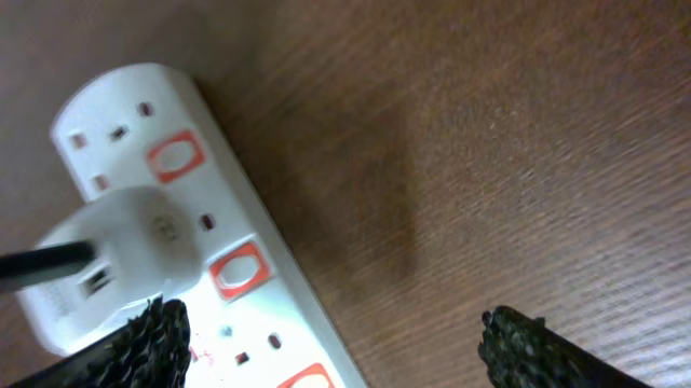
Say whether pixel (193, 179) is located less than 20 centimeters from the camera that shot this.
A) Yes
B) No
A
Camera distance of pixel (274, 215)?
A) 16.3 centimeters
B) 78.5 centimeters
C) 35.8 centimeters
A
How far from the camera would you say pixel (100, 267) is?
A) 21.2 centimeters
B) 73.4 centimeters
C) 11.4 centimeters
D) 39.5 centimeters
C
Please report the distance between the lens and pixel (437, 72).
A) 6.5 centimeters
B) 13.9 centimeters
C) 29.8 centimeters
B
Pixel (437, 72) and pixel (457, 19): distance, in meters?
0.021 meters
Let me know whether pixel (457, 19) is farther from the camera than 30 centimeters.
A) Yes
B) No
B
